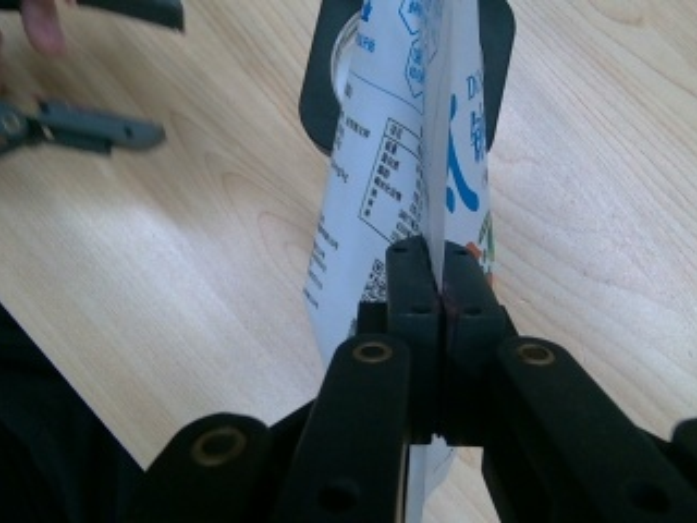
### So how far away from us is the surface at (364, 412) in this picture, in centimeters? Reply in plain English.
Looks like 6 centimetres.

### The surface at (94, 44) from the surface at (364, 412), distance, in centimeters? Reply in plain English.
Close to 29 centimetres.

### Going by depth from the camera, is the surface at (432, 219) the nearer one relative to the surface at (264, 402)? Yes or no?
yes

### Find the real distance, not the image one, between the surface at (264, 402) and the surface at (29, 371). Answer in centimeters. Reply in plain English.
It's about 16 centimetres.

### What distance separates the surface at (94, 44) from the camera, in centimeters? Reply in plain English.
27 centimetres.

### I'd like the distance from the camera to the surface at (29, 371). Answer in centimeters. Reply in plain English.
30 centimetres from the camera.

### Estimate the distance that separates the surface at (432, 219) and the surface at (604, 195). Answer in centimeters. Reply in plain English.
My estimate is 18 centimetres.

